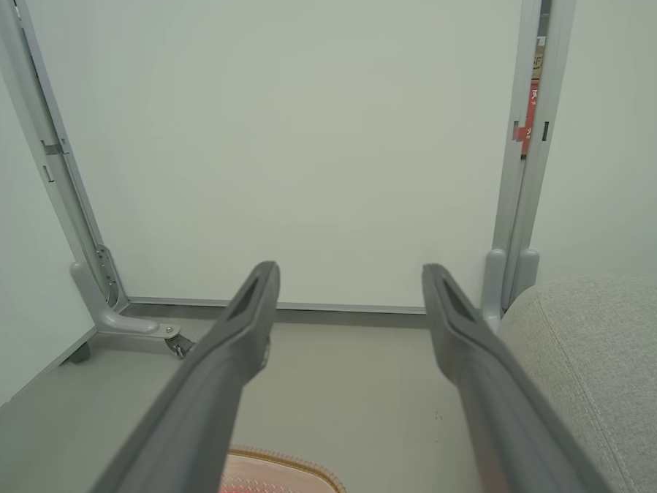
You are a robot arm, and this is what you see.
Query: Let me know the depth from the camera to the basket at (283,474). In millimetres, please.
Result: ~465 mm.
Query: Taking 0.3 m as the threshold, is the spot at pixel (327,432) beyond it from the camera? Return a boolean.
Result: True
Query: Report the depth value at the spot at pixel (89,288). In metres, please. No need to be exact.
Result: ~0.83 m.
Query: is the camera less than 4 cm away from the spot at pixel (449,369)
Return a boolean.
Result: False
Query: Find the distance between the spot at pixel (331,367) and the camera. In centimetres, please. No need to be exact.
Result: ~80 cm.
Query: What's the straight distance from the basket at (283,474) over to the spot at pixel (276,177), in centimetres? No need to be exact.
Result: ~55 cm.
